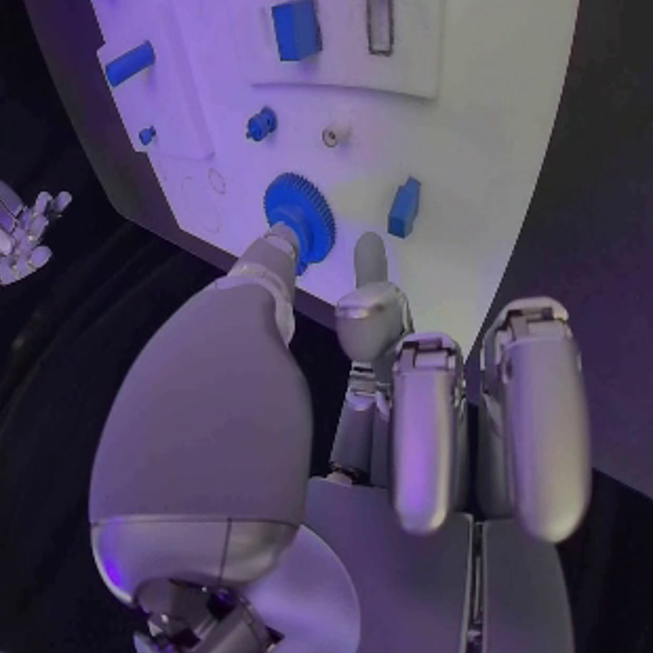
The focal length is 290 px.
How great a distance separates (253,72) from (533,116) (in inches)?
5.96

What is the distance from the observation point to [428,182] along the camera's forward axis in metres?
0.142

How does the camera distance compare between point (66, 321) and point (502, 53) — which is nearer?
point (502, 53)

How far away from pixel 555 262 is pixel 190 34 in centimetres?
26.2

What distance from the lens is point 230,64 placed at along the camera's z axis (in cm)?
15.4

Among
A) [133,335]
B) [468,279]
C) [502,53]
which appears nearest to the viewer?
[502,53]

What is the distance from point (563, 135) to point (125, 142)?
1.522ft

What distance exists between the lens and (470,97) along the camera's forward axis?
0.333 feet

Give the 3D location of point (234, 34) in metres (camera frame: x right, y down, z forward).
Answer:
(-0.054, -0.138, 0.129)

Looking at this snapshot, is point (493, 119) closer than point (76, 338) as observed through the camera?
Yes

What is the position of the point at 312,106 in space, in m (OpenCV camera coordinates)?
(-0.008, -0.104, 0.149)

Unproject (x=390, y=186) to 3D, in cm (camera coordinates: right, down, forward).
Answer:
(3.8, -6.6, 15.7)

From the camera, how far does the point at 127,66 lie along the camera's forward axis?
14.4 centimetres

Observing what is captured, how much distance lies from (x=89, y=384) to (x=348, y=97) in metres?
0.771

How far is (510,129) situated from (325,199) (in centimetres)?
12.5

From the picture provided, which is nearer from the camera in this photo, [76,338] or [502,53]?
[502,53]

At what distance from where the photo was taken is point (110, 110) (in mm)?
273

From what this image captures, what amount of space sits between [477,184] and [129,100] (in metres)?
0.314

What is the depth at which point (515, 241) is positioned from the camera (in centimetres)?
13.2

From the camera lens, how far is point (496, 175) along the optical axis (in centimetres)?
11.7

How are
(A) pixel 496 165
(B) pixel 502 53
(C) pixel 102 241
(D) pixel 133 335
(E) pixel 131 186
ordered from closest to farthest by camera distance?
1. (B) pixel 502 53
2. (A) pixel 496 165
3. (E) pixel 131 186
4. (D) pixel 133 335
5. (C) pixel 102 241

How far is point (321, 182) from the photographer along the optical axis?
0.186 metres

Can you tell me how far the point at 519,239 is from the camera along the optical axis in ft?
0.428
